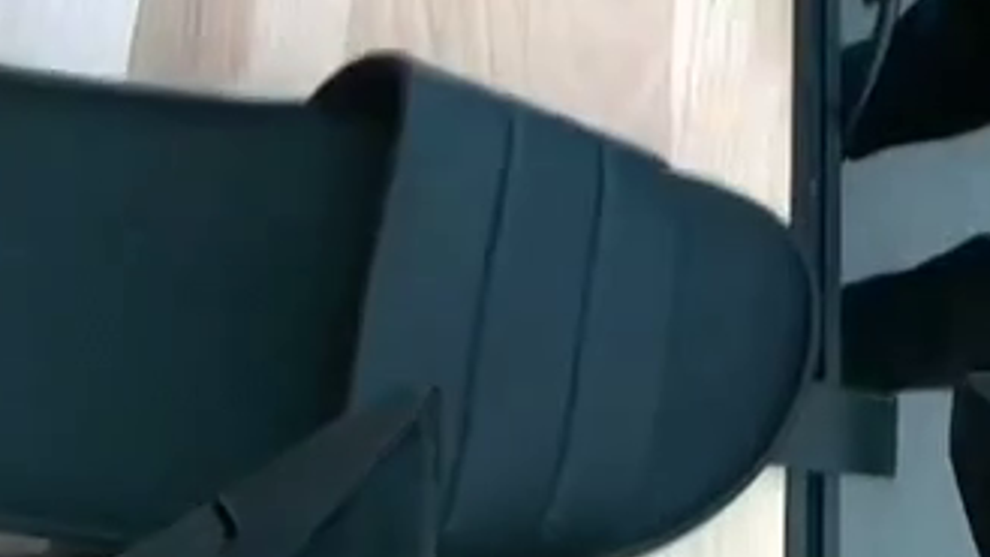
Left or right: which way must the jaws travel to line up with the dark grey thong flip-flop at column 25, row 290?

left

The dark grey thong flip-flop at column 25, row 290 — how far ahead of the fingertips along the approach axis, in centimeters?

6.5

